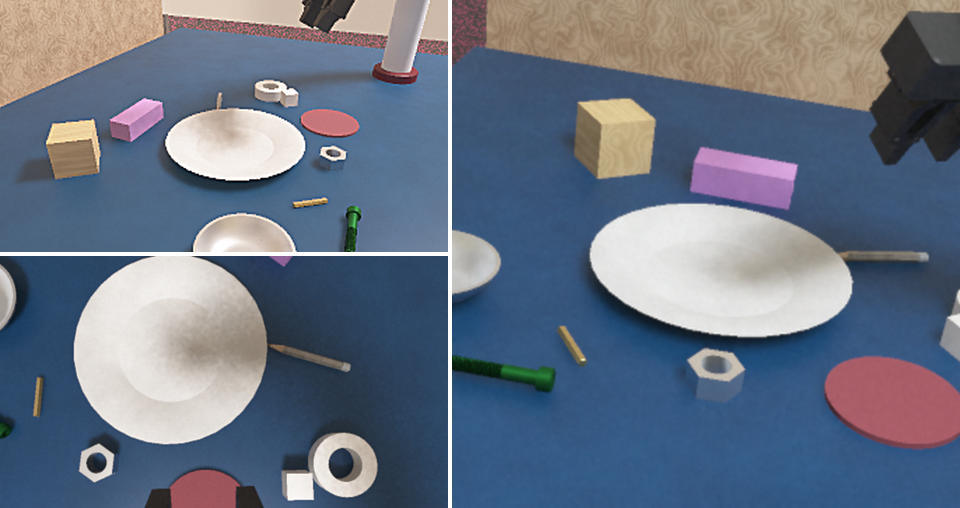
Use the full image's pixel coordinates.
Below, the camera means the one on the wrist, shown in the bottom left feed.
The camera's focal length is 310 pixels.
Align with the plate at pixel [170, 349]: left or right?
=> left
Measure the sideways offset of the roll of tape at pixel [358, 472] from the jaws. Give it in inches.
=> right 5.9 in
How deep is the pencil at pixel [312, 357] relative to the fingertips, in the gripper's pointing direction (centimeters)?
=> 17.9 cm
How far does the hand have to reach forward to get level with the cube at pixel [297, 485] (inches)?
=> 4.2 in
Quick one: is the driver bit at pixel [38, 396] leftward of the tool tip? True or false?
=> true
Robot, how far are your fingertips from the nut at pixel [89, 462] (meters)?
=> 0.192 m
